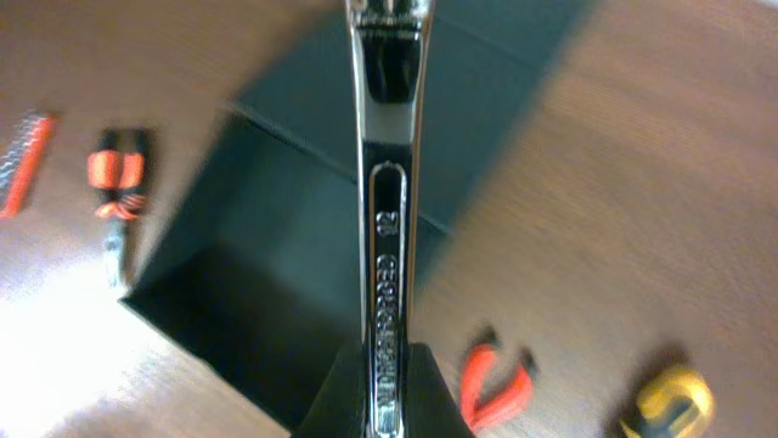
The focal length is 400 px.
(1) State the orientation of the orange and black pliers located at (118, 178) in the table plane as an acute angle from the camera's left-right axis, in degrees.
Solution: 87 deg
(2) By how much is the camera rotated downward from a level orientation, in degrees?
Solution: 79 deg
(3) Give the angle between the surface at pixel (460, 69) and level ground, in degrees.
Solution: 27 deg
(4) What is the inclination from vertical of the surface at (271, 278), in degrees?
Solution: 89 deg
